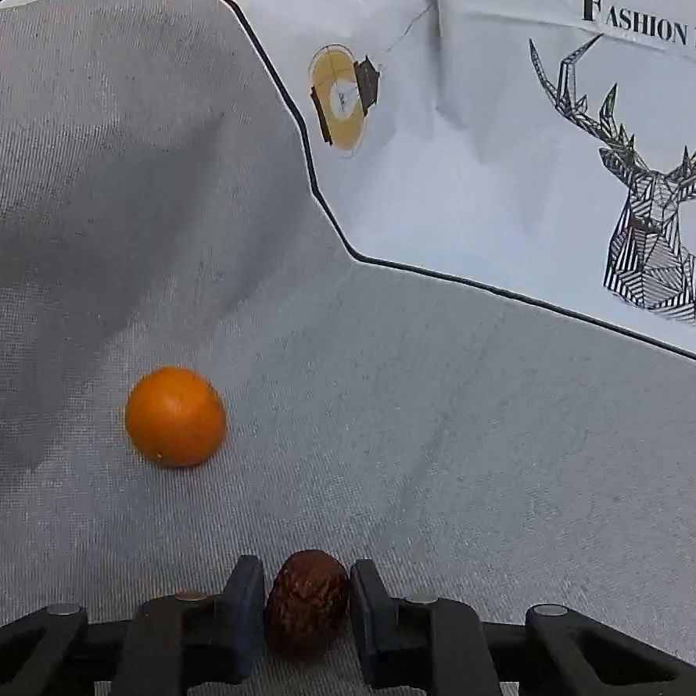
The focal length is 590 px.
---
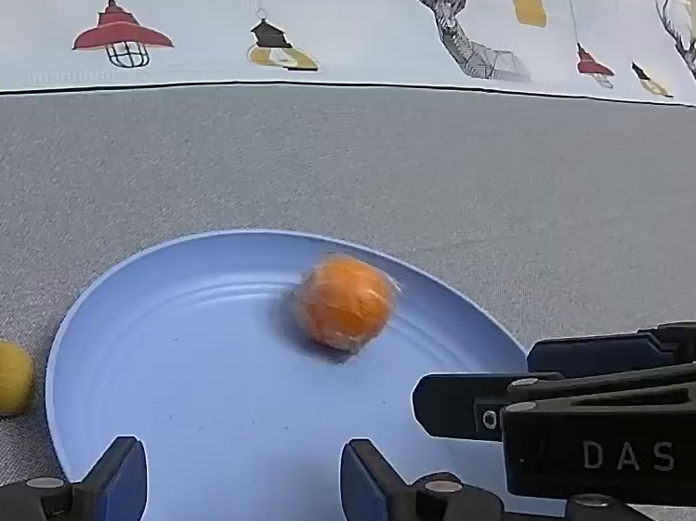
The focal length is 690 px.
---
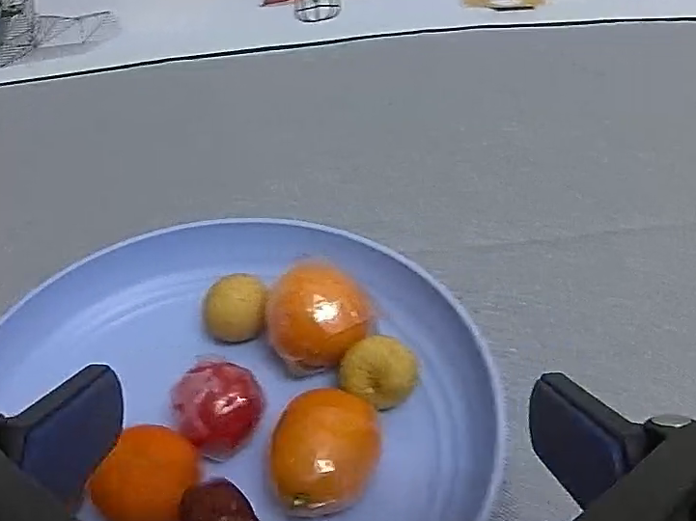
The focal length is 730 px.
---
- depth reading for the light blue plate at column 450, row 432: 23.5 centimeters.
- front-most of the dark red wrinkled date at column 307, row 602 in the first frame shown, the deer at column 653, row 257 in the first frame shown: The dark red wrinkled date.
